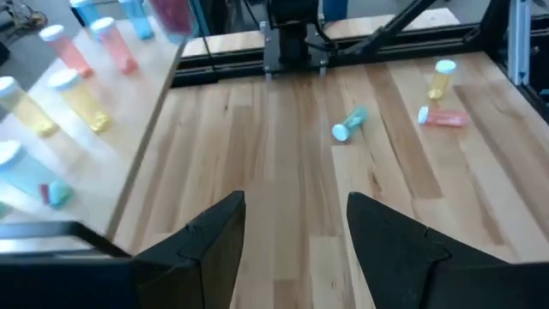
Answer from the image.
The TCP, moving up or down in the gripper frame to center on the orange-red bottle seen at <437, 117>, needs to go 3 centimeters down.
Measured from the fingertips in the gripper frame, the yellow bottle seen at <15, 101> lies 26 centimeters to the left, 1 centimeter up and 17 centimeters forward.
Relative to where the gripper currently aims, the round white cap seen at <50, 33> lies 28 centimeters to the left and 8 centimeters up.
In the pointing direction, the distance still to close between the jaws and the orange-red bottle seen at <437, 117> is 31 centimeters.
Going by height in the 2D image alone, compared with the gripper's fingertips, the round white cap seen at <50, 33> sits higher.
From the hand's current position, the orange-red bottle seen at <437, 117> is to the right.
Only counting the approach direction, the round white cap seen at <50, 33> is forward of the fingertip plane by 25 centimeters.
